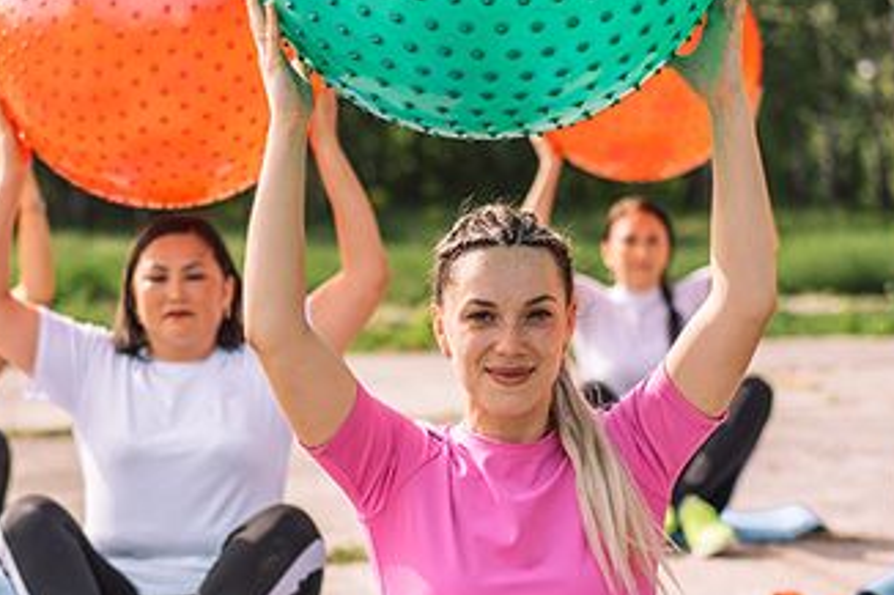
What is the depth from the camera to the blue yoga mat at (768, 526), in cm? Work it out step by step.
Edge pixels: (730, 527), (824, 522)
Real size across the line of sight ~ 34.1 cm
Size in the image = sqrt((824 - 730)**2 + (527 - 522)**2) = 94 px
Focal length ~ 2200 px
Distance = focal length * real size / size in the image = 2200 * 34.1 / 94 = 798.1 cm
